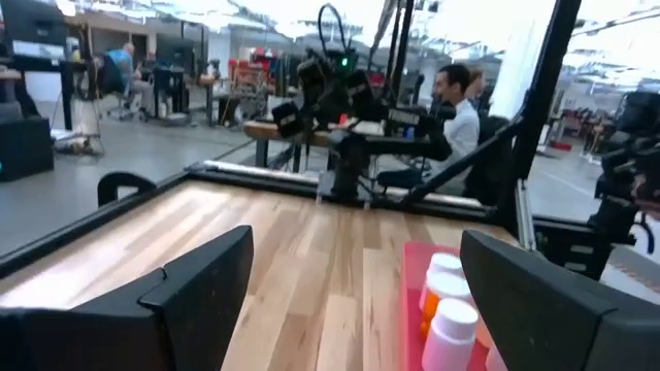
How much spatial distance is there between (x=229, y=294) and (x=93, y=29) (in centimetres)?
543.4

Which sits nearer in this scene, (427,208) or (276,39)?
(427,208)

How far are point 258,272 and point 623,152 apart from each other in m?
0.75

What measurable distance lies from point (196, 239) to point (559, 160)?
16.170ft

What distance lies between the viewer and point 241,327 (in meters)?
0.36

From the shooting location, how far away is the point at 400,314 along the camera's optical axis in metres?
0.41

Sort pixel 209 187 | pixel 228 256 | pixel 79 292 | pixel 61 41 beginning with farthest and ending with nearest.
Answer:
pixel 61 41 → pixel 209 187 → pixel 79 292 → pixel 228 256

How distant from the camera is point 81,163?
11.357 feet

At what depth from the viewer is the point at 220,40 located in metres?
4.59

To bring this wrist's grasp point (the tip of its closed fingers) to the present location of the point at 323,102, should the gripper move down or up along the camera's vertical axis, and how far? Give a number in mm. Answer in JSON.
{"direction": "up", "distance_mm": 160}

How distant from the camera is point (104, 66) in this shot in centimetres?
425.7

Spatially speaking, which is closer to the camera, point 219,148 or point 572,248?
point 572,248

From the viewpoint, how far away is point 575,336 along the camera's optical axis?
65 mm

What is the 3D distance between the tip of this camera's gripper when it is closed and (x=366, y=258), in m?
0.44

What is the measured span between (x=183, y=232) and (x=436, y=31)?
167.15 inches

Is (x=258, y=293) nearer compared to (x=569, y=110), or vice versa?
(x=258, y=293)

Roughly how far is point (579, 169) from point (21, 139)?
5.79m

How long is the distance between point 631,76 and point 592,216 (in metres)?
4.44

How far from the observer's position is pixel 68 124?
3791 mm

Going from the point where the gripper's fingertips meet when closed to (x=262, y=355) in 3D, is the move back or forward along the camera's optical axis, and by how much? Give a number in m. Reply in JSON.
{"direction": "forward", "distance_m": 0.214}

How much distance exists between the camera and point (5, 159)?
275.6 centimetres

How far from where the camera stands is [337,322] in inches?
15.13

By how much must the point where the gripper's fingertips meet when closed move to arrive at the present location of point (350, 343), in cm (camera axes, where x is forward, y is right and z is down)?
(24.3, 0.9, 14.6)

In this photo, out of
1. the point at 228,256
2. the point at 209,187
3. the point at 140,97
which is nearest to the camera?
the point at 228,256

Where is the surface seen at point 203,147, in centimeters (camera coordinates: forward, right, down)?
(448.4, -173.4, -54.6)

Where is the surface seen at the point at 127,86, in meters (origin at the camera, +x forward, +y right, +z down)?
(4.469, -2.771, -1.384)

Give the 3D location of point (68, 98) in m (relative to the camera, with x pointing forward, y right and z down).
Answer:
(3.721, -2.976, -1.015)
